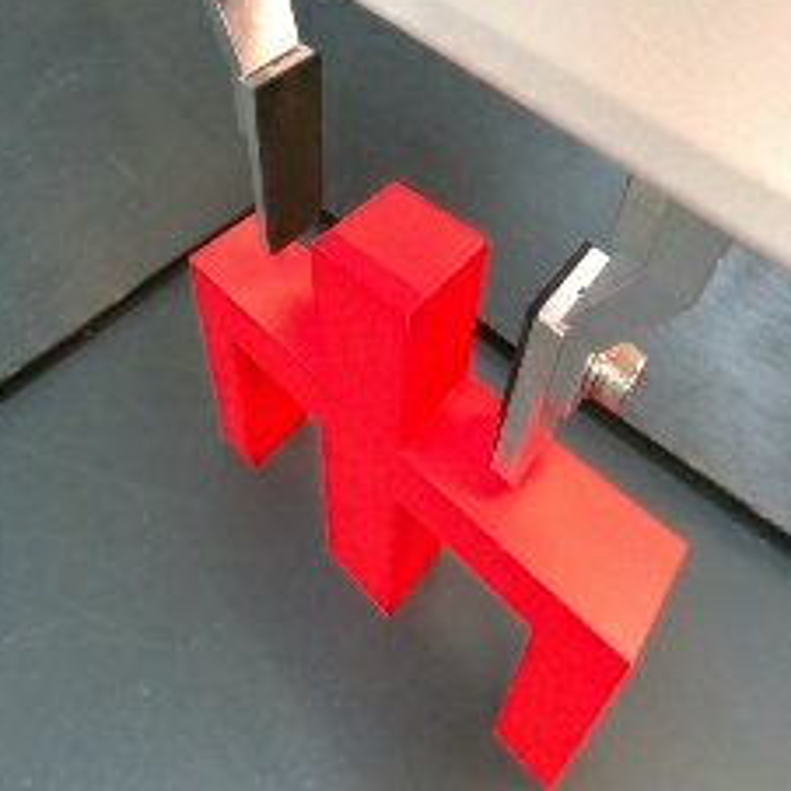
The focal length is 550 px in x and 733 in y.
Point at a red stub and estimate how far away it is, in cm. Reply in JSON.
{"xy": [369, 330], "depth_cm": 12.8}
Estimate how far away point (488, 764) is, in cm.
16.6
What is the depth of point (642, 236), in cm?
8.6
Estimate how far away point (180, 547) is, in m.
0.204
